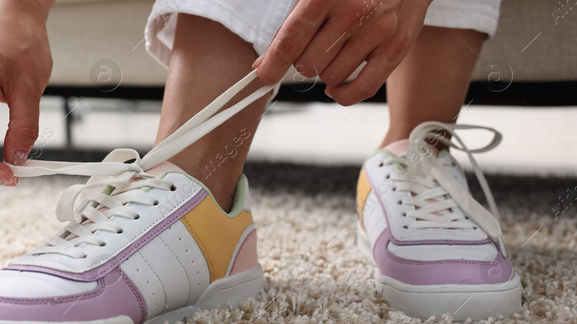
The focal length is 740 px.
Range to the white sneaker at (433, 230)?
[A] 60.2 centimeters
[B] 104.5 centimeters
[A] 60.2 centimeters
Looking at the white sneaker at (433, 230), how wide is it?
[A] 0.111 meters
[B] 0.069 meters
[A] 0.111 meters
